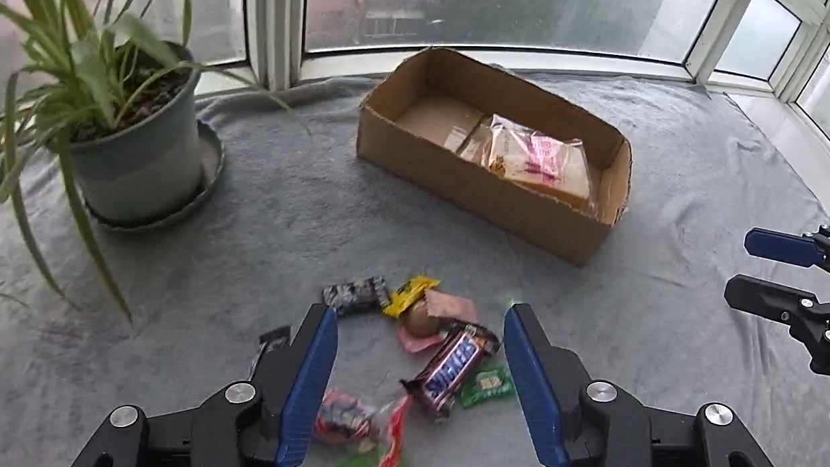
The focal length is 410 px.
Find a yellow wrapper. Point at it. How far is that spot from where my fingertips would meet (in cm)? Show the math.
Where the fingertips would meet: pixel (420, 314), depth ~ 13.1 cm
Yellow wrapper: pixel (407, 294), depth ~ 29.9 cm
Ahead = object depth - fingertip depth = 29.9 - 13.1 = 16.8 cm
Right of the fingertips ~ -1.0 cm
Down from the fingertips ~ 2.9 cm
Total distance = sqrt(ahead**2 + right**2 + down**2) = sqrt(16.8**2 + (-1.0)**2 + 2.9**2) = 17.1 cm
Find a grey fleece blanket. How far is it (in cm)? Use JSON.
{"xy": [229, 230], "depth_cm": 32.0}
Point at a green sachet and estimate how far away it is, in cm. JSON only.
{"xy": [487, 387], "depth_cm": 26.9}
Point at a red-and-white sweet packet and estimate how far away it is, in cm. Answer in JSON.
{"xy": [343, 421], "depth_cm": 21.8}
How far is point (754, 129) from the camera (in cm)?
72.3
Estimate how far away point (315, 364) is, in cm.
8.9
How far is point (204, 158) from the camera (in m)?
0.364
